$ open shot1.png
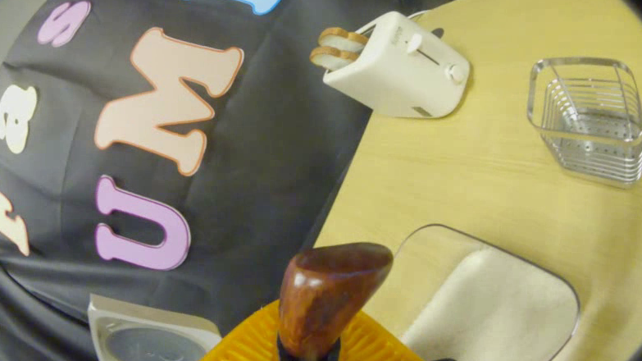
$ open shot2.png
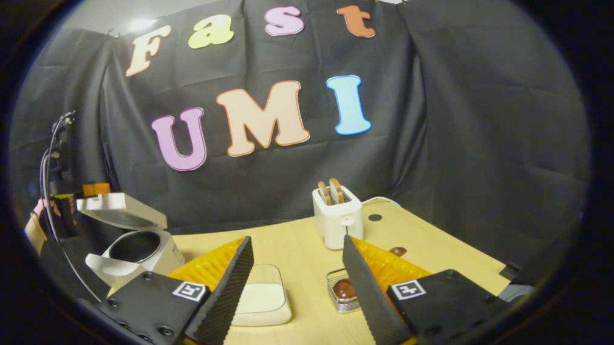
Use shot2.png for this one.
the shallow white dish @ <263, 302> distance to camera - 37.8 centimetres
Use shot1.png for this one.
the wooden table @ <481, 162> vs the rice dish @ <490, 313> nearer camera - the rice dish
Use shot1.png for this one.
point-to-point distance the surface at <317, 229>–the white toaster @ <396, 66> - 53.3 centimetres
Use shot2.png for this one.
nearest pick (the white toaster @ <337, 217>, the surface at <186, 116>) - the white toaster @ <337, 217>
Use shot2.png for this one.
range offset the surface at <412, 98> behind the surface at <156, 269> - 54.1 centimetres
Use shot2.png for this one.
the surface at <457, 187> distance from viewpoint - 78.9 centimetres
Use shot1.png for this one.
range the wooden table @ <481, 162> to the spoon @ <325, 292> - 34.1 centimetres
